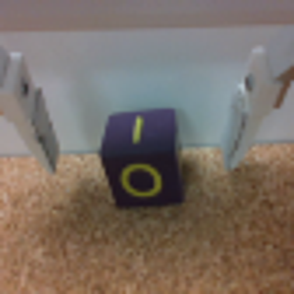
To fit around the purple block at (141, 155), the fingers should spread 3.3 cm.
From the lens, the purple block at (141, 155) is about 16.3 cm away.
